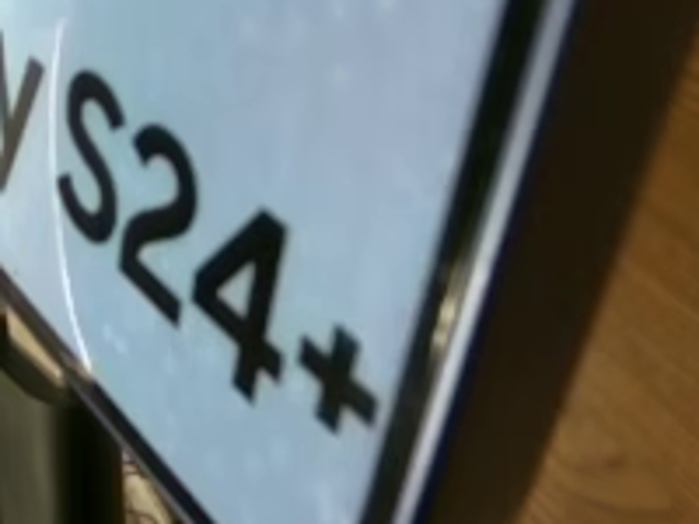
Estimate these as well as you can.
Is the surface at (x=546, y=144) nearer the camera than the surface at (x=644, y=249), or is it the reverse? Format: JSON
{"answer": "surface at (x=546, y=144)"}
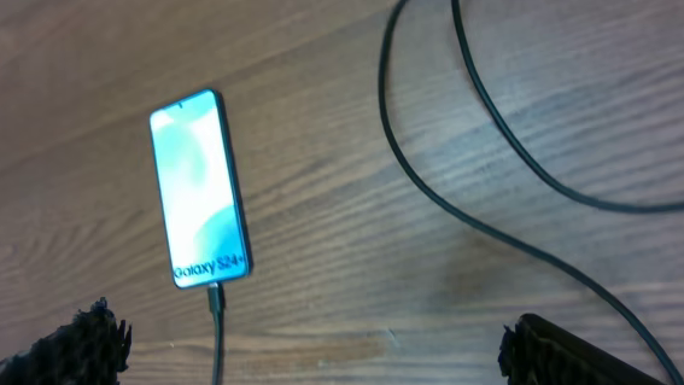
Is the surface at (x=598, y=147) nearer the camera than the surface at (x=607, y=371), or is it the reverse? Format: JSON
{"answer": "surface at (x=607, y=371)"}
